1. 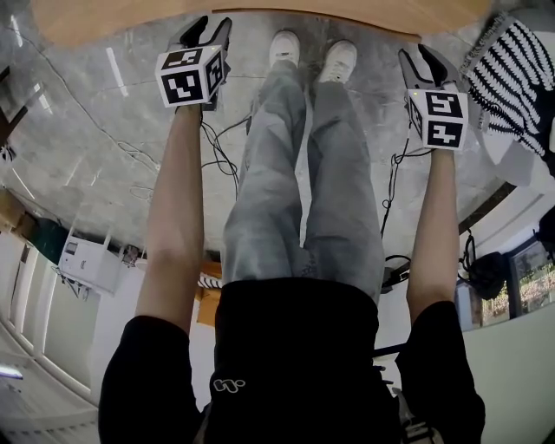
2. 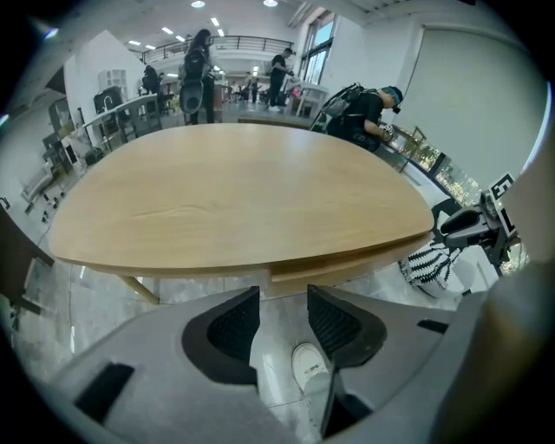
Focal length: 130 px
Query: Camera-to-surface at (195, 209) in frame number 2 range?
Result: About 11 cm
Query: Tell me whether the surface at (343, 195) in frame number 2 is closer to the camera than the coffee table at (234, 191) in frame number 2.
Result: Nope
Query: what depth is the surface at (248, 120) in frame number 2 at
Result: About 176 cm
